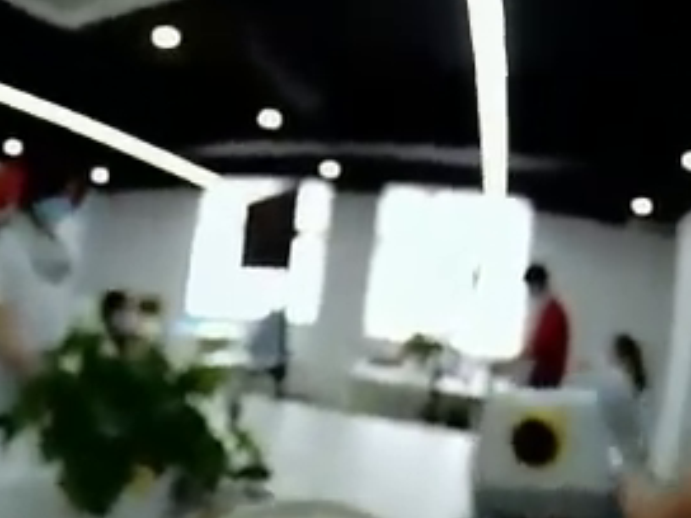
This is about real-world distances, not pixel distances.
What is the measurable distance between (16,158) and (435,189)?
169.53 inches

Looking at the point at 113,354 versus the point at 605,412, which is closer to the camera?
the point at 605,412

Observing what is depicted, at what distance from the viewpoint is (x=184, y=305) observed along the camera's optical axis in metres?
5.49

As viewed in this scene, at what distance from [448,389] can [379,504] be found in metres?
2.06

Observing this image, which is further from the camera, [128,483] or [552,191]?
[552,191]

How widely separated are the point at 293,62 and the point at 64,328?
2749mm

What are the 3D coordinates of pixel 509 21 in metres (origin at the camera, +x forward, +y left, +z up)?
(2.738, -0.922, 1.357)

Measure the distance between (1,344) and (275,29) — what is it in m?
2.62

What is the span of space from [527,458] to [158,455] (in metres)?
0.61

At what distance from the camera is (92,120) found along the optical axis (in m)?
4.06

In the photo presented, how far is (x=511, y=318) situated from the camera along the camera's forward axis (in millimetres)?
4904

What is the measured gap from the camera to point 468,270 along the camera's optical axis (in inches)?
198.84

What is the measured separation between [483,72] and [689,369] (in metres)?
3.04

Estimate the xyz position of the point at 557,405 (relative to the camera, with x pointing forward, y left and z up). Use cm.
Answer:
(23.3, -10.0, -6.3)

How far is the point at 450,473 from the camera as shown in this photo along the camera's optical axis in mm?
1330

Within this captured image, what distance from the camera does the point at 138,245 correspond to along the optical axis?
5.72 m

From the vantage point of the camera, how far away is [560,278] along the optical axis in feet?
16.12

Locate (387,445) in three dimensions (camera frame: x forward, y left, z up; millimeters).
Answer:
(1566, -134, -557)

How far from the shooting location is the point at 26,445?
1024 mm

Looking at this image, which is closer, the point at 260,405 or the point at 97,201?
the point at 260,405

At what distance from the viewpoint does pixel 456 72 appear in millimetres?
3521

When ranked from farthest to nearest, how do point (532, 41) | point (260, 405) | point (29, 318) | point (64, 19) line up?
point (532, 41)
point (64, 19)
point (260, 405)
point (29, 318)

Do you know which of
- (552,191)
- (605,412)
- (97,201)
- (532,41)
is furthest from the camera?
(97,201)
